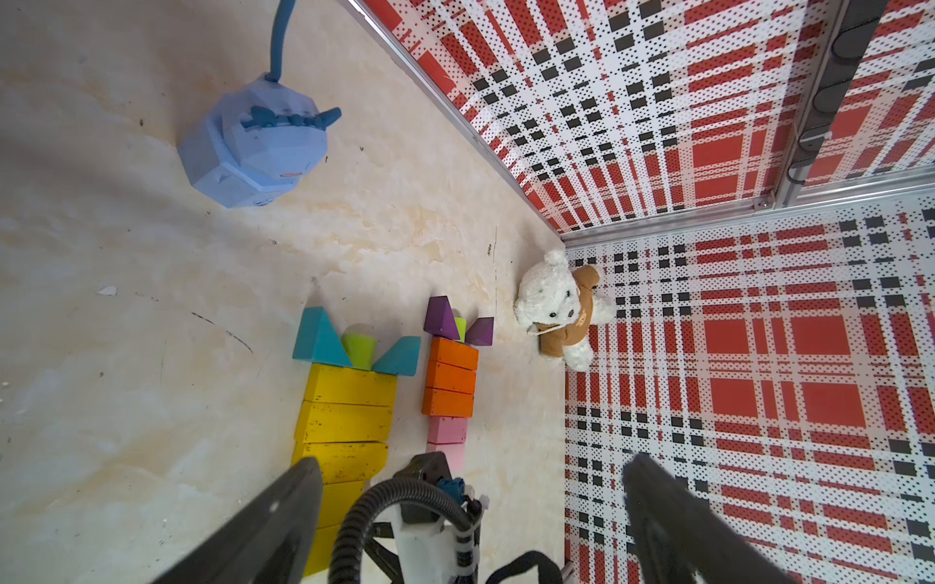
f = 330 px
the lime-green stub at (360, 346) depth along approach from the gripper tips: 20 centimeters
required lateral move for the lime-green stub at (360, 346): left
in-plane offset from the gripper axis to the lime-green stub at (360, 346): left: 11 centimeters, down: 10 centimeters
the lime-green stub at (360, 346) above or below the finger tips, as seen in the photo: above
